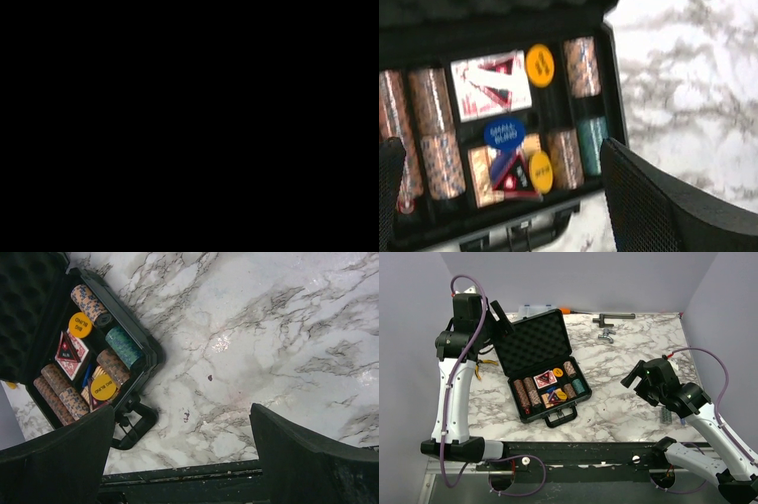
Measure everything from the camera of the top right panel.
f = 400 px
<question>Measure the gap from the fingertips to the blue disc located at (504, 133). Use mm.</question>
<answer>I estimate 317 millimeters.</answer>
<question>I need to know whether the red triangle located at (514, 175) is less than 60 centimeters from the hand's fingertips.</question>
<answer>yes</answer>
